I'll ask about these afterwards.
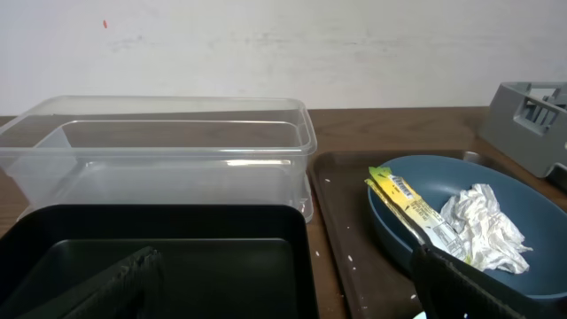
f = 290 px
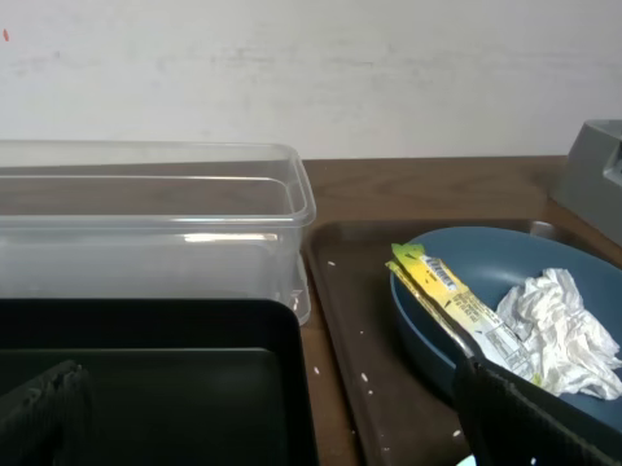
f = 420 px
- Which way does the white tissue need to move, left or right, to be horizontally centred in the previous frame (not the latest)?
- left
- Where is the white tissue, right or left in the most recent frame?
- right
